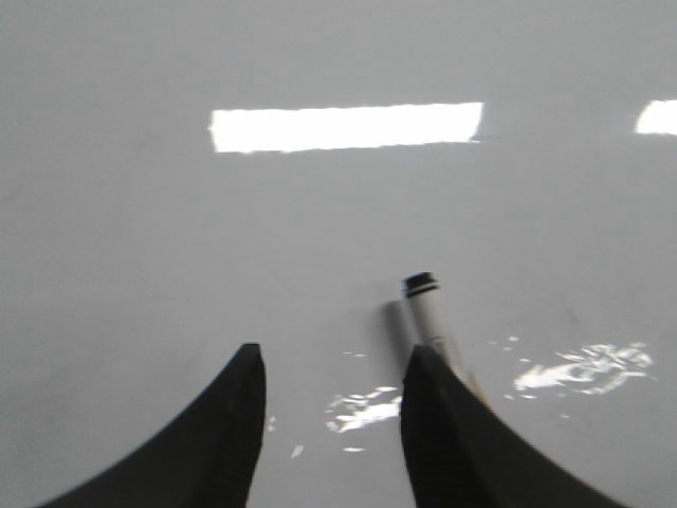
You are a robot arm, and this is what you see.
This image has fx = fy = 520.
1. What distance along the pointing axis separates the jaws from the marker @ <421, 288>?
around 0.116 meters
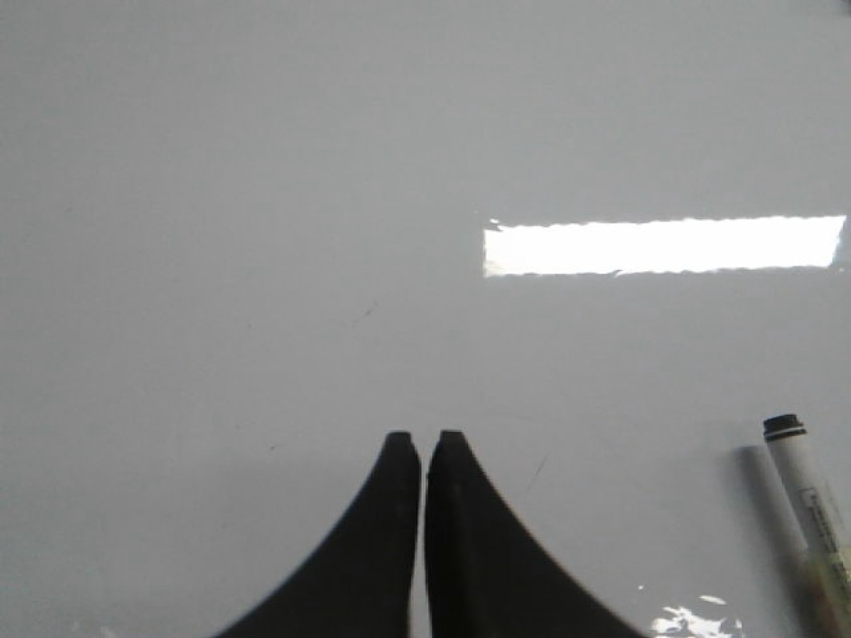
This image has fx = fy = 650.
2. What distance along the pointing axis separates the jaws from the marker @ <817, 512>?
around 0.110 meters
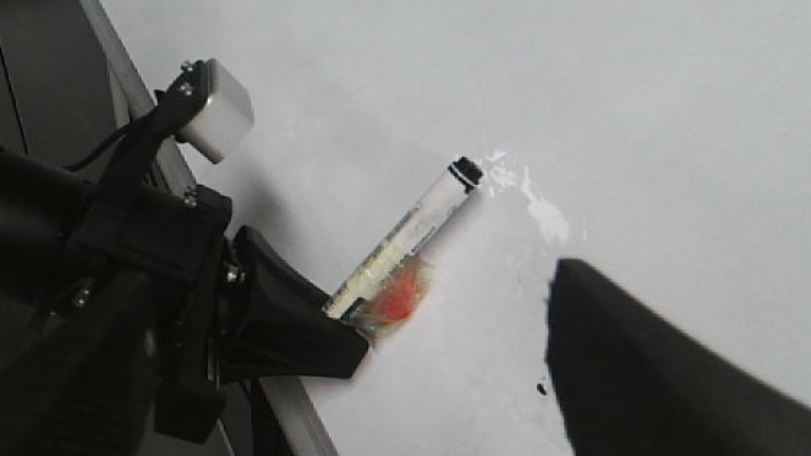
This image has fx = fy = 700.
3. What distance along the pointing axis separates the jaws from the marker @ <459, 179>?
around 0.197 meters
